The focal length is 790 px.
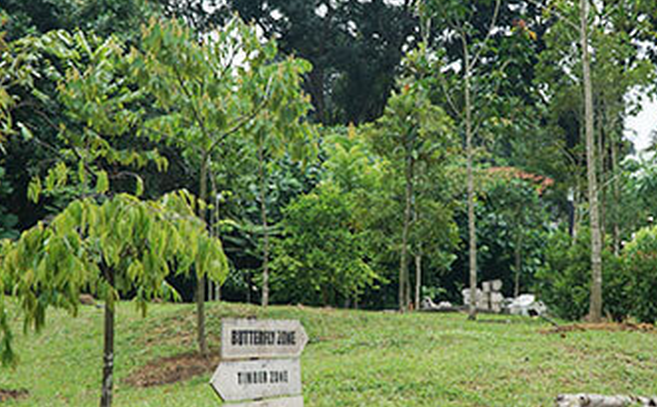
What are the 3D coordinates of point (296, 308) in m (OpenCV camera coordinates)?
(-0.48, 1.60, 11.95)

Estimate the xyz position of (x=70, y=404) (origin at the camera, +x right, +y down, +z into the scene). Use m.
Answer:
(-2.48, 1.93, 7.55)

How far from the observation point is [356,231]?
16.4m

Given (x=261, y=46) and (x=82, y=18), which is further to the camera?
(x=82, y=18)

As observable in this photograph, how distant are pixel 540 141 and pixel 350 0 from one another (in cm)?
1155

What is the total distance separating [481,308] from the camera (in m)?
18.8

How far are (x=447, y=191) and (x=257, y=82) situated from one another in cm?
762

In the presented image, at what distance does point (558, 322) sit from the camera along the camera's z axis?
39.7ft

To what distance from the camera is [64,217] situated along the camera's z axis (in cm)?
459

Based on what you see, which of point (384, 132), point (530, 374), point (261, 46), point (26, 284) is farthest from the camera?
point (384, 132)

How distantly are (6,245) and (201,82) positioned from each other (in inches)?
170

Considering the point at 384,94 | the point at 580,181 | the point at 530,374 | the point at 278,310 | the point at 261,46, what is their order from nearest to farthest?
the point at 530,374 → the point at 261,46 → the point at 278,310 → the point at 580,181 → the point at 384,94

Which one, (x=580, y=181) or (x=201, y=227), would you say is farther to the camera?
(x=580, y=181)

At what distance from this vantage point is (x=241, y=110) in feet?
30.6

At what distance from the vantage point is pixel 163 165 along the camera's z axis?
362 inches

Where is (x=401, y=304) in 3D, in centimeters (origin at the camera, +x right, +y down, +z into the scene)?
(137, 189, 1466)

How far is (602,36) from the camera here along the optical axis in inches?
601

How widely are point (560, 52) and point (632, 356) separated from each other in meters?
10.2

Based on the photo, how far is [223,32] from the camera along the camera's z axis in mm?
9013

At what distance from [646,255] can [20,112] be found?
50.0 feet

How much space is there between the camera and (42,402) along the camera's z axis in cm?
768

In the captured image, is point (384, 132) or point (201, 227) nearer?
point (201, 227)

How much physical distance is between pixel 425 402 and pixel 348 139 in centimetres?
1365
